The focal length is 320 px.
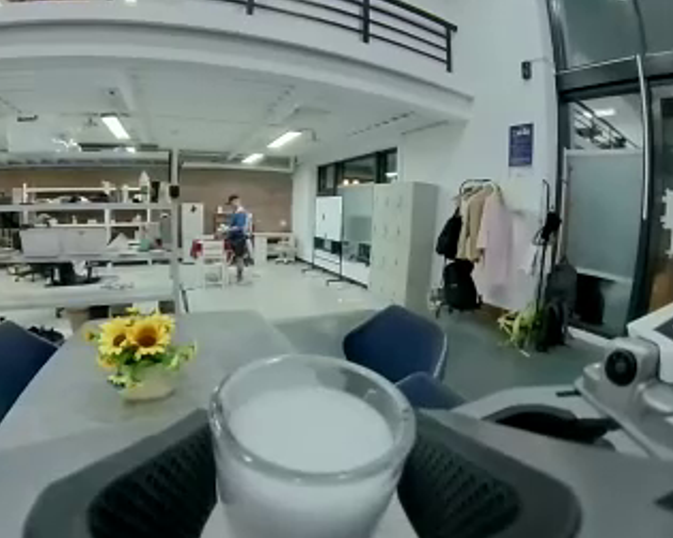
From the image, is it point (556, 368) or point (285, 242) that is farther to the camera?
point (285, 242)

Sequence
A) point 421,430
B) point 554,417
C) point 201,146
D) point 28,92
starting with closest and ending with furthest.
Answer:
point 421,430
point 554,417
point 28,92
point 201,146

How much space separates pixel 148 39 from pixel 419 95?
8.216ft

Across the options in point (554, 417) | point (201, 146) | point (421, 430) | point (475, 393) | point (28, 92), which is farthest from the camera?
point (201, 146)

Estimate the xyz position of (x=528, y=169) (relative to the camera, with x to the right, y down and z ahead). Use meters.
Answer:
(1.831, -0.921, 2.766)

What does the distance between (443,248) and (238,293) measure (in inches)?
105.96

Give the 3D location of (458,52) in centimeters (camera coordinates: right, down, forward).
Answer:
(146.8, -251.3, 324.0)

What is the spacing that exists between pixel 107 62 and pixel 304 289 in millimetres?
3592

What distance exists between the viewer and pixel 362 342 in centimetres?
103.1

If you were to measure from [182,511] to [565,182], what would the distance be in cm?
352.1

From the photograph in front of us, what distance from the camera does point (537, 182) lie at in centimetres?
264.8

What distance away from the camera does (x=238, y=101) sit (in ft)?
11.09

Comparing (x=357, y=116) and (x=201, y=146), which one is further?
(x=201, y=146)

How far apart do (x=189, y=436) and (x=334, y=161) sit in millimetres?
5371

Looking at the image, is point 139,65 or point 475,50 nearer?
point 139,65

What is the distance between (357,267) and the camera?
4997mm

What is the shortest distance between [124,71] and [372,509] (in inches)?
134.66

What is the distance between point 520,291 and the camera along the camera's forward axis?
2823mm

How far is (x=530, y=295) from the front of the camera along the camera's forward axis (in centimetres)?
272.7

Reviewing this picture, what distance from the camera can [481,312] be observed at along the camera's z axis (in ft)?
10.43

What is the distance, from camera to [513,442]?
8.1cm

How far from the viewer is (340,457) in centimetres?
9.6

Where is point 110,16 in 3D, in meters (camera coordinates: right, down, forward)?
(-1.567, -1.801, 1.577)
